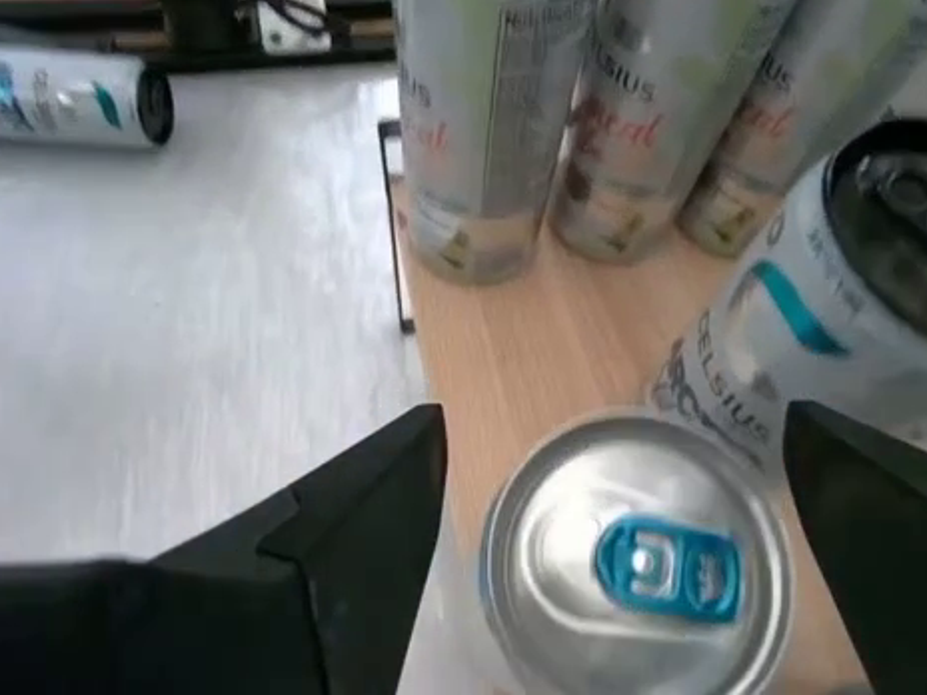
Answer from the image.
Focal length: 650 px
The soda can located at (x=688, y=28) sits 184 millimetres from the camera.
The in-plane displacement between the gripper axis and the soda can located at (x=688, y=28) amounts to 28 millimetres right and 72 millimetres up.
